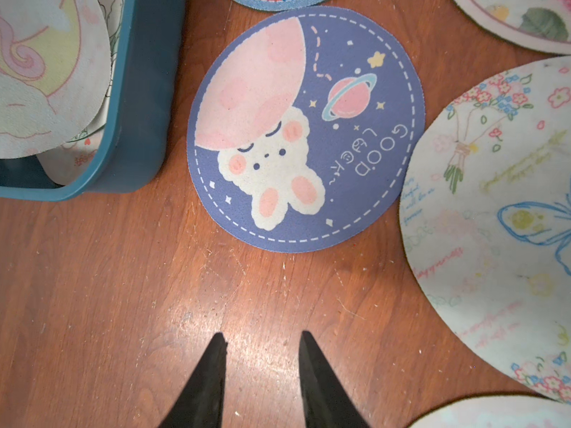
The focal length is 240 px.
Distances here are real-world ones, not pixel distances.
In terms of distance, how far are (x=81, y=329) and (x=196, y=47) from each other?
0.272 meters

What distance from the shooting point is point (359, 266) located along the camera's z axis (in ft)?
0.553

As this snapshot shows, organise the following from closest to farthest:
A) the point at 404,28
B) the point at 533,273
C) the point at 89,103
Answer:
the point at 533,273
the point at 404,28
the point at 89,103

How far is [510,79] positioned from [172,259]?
26.0cm

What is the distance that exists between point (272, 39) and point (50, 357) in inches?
13.94

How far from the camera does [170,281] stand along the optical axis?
0.654 ft

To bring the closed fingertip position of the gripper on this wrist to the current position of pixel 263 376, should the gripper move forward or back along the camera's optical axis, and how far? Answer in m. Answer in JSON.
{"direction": "forward", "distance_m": 0.082}

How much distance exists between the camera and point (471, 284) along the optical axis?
6.02 inches

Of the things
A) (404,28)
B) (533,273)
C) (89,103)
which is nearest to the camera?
(533,273)

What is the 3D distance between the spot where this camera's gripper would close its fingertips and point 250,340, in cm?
9.7

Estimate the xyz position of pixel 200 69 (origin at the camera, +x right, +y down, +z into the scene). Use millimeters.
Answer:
(-76, -119, 204)

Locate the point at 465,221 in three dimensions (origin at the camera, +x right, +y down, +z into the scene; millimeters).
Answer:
(108, 4, 155)

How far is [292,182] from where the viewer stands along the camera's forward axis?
180 millimetres

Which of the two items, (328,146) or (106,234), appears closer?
(328,146)

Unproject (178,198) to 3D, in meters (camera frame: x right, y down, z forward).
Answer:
(-0.094, -0.012, 0.202)

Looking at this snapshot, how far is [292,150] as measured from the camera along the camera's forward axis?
7.12 inches

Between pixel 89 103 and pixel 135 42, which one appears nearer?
pixel 135 42

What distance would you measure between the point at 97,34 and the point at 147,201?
0.146 meters

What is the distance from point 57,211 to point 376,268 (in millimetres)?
312

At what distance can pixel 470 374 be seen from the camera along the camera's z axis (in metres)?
0.152

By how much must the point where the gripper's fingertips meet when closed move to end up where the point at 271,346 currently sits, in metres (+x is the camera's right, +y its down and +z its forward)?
(-0.003, 0.041, 0.082)

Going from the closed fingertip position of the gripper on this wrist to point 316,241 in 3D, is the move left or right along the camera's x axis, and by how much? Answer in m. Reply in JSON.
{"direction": "right", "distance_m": 0.029}

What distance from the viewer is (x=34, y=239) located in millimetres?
241

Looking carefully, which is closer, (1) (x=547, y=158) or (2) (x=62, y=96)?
(1) (x=547, y=158)

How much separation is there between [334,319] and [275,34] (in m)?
0.205

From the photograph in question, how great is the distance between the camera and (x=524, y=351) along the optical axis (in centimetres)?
14.7

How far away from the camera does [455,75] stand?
6.36 inches
